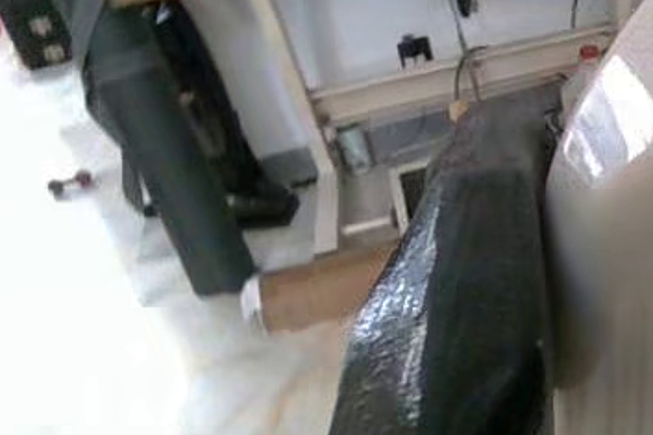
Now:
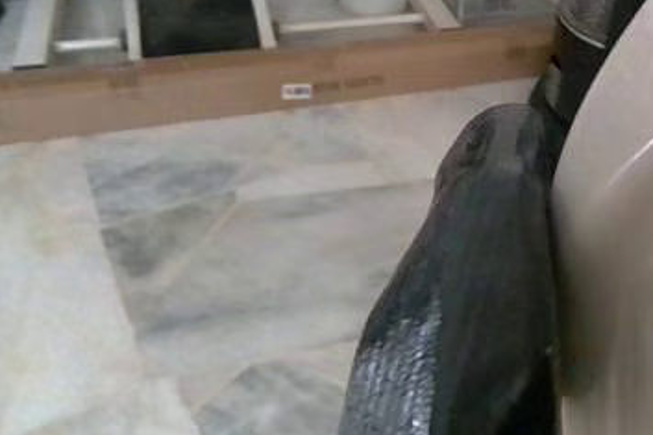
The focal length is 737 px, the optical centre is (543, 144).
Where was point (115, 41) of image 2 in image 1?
[387, 220]
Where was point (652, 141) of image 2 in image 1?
moved
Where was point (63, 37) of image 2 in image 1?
[346, 222]
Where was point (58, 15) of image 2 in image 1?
[340, 203]
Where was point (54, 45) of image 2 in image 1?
[341, 230]
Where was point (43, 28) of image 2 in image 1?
[332, 216]
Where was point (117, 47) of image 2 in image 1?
[389, 225]
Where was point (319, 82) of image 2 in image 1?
hidden
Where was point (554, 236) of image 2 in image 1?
on the gripper
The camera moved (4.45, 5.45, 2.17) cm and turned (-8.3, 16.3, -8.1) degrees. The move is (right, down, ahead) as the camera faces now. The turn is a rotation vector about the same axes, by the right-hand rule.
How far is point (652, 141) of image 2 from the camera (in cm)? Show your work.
Match in image 1: it moved, so can't triangulate
Depth ≈ 6.0 cm
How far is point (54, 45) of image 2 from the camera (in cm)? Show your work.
Match in image 1: (341, 230)
Lens distortion: small
Corrected for the turn = (341, 230) rotated by (8.3, -16.3, 8.1) degrees = (87, 77)
Parallax in x = 87 - 54 = 33 px
Pixels from centre = 87 - 543 = -456 px
Depth = (focal length × move right - pixels from centre × move ahead) / parallax = (737 × 4.45 - (-456) × 2.17) / 33 = (3279.65 - (-989.52)) / 33 = 4269.17 / 33 = 129.4 cm
